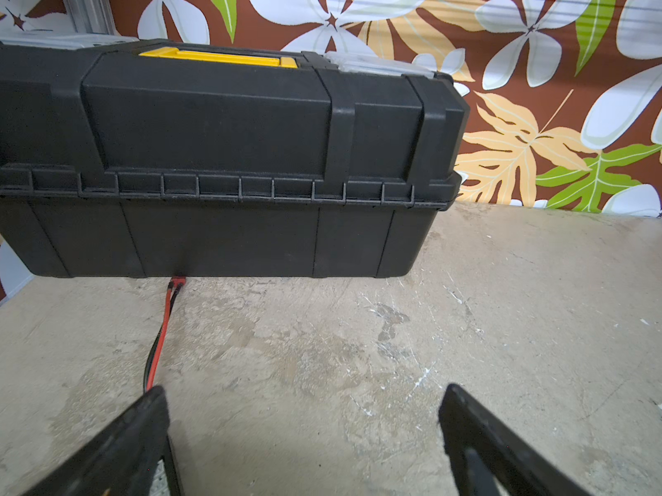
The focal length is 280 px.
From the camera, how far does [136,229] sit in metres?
0.223

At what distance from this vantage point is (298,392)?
20.5 centimetres

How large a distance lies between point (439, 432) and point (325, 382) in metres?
0.083

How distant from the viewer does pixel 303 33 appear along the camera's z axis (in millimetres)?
381

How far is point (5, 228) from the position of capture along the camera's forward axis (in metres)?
0.206

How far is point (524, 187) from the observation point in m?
0.536

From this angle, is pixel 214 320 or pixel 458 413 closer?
pixel 458 413

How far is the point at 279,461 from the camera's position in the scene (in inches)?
6.70

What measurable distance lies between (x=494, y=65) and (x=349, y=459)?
49.8 centimetres

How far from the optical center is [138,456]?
0.075 metres

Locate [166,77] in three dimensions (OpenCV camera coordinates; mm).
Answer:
(-110, -108, 177)

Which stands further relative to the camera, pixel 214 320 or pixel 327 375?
pixel 214 320

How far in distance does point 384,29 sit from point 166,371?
0.456 meters

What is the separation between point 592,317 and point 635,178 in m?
0.394

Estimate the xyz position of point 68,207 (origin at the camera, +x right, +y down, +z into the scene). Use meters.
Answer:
(-0.206, -0.030, 0.201)

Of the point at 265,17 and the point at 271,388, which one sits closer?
the point at 271,388

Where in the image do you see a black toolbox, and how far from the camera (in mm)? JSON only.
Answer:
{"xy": [193, 150], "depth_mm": 198}

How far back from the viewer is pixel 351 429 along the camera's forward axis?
192 millimetres

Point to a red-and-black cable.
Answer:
(158, 342)
